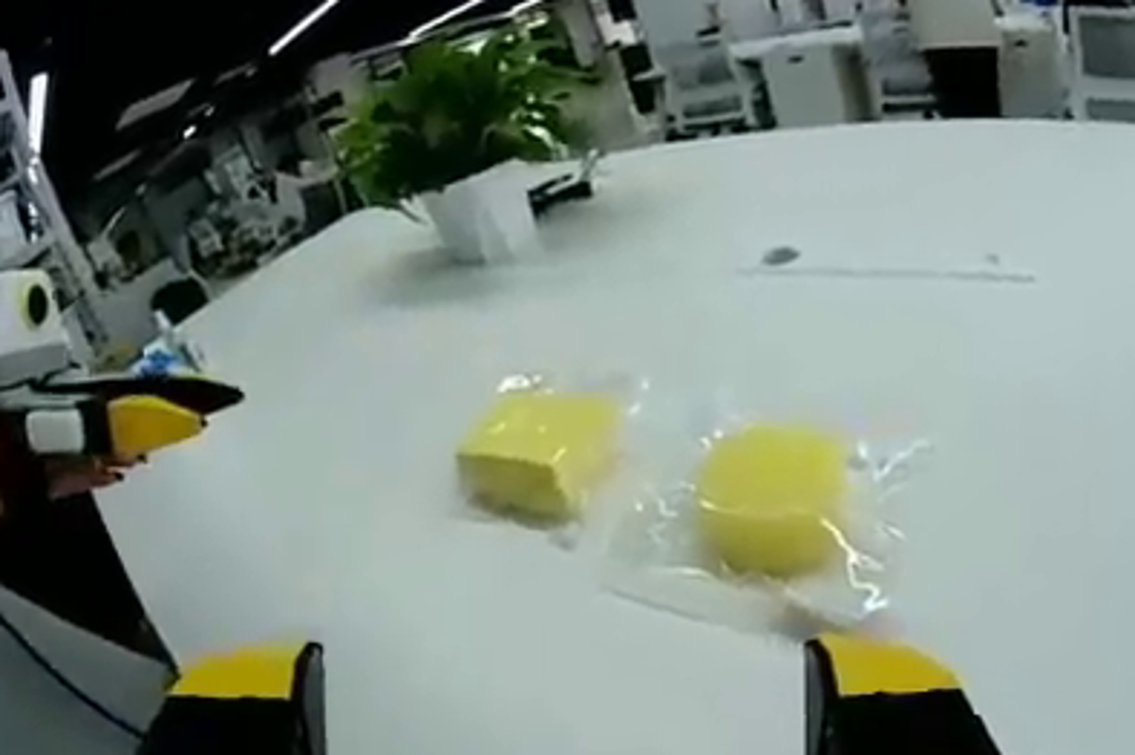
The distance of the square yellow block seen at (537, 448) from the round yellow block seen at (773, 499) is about 0.150 m.
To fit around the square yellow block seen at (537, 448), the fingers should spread 0.101 m.
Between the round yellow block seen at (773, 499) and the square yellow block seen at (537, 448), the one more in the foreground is the round yellow block.
